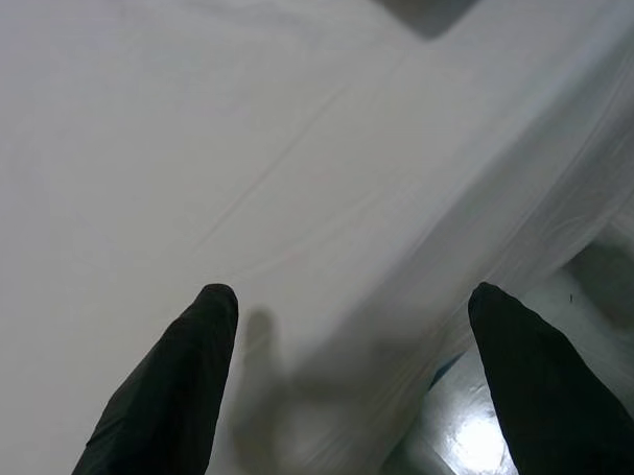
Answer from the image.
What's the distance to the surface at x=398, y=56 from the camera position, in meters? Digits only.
0.176
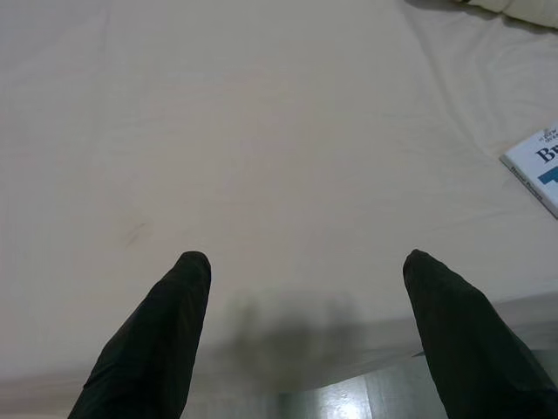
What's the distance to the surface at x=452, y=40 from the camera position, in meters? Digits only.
0.402
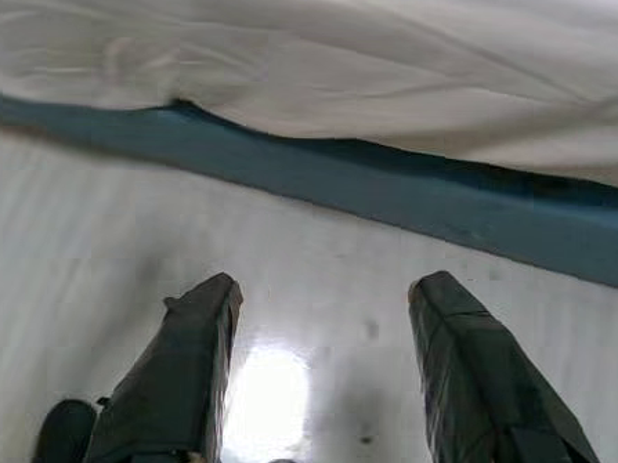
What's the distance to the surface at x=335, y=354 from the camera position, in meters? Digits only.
0.679
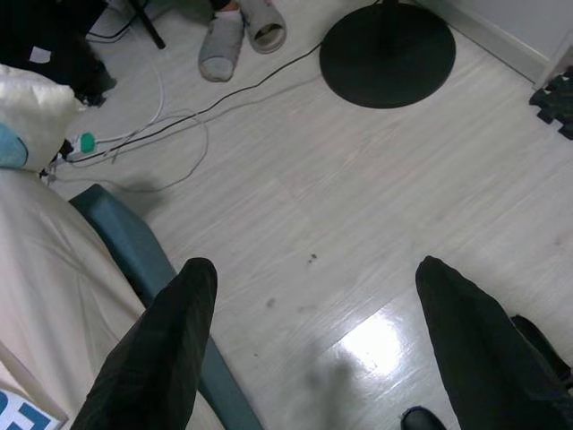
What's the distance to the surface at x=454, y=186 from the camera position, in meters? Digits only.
0.763
